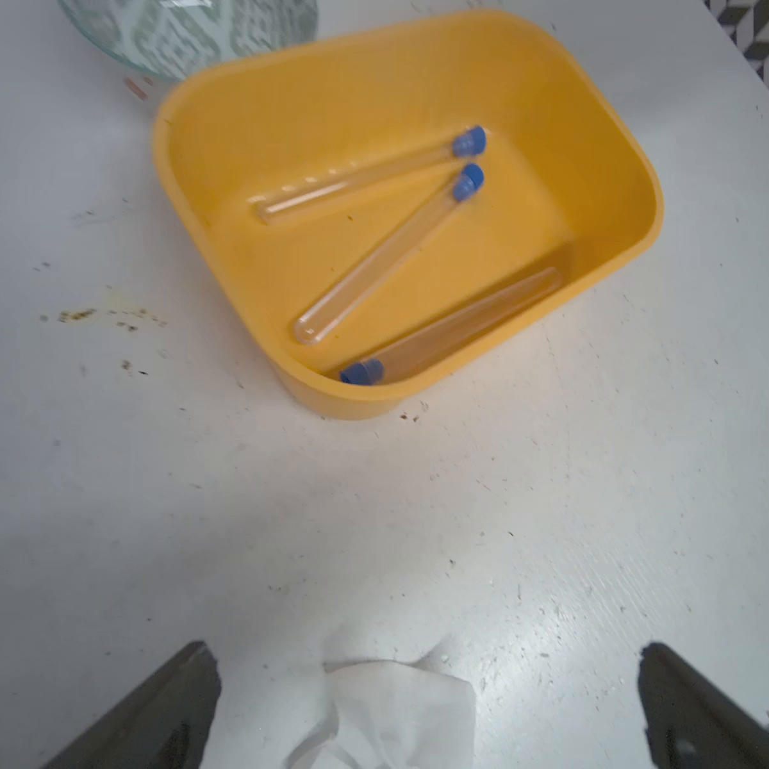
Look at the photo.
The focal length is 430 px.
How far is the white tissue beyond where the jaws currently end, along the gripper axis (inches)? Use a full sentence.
Projected onto the approach axis, the distance from the fingertips to the white tissue comes to 2 inches.
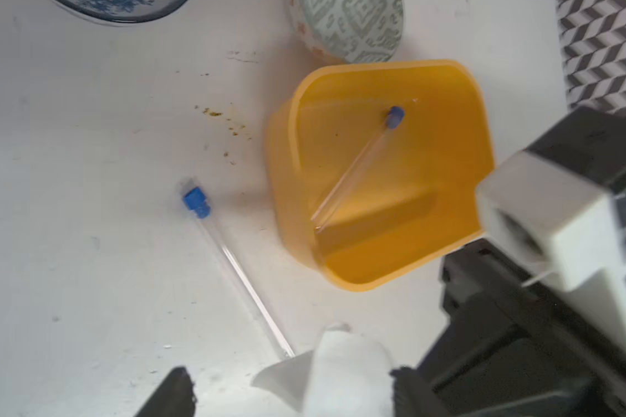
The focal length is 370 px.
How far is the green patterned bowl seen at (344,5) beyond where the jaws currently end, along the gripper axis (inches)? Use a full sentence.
Projected onto the approach axis, the distance from the fingertips to the green patterned bowl comes to 13 inches.
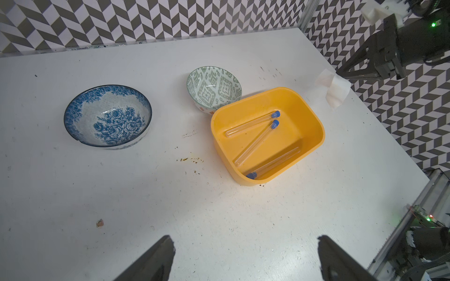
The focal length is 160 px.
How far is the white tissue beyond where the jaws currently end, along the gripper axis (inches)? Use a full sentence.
Projected onto the approach axis, the distance from the fingertips to the white tissue comes to 12 inches.
